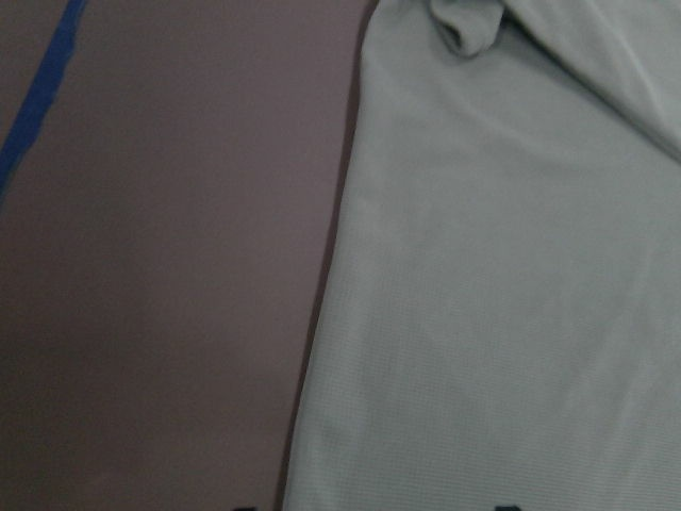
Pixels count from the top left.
1. What's the camera depth reading for the spot at pixel (39, 438) (cm)? Use a full sentence.
Looking through the camera, the spot at pixel (39, 438) is about 18.1cm away.
2. Looking at this photo, what's the depth of the spot at pixel (520, 299) (cm)? Use a full sentence.
The camera's distance to the spot at pixel (520, 299) comes out to 28.2cm.
3. what is distance of the spot at pixel (263, 422) to the camera
Report lengths in cm. Use a full sentence.
Measured from the camera, the spot at pixel (263, 422) is 21.4cm away.
4. Estimate how far from the lens the spot at pixel (125, 112) is. Report lengths in cm. Use a full sentence.
The spot at pixel (125, 112) is at a depth of 22.4cm.
5. Taking the spot at pixel (389, 457) as the reference, how far behind it is the spot at pixel (653, 377) in depth (cm)? Use a full sentence.
The extra depth of the spot at pixel (653, 377) over the spot at pixel (389, 457) is 7.8cm.
6. Not the pixel distance, the real one: how far is the spot at pixel (520, 299) from the spot at pixel (39, 438) (cm)? Use a full sentence.
The spot at pixel (520, 299) and the spot at pixel (39, 438) sit about 24.0cm from each other.
7. I want to know how far the spot at pixel (391, 65) is from the camera. Report lengths in cm. Use a full sentence.
In this image, the depth of the spot at pixel (391, 65) is roughly 28.7cm.
8. How far apart, point to point, are the spot at pixel (389, 457) and the spot at pixel (263, 422) (cm)? Use a full sentence.
The distance separating the spot at pixel (389, 457) and the spot at pixel (263, 422) is roughly 6.3cm.
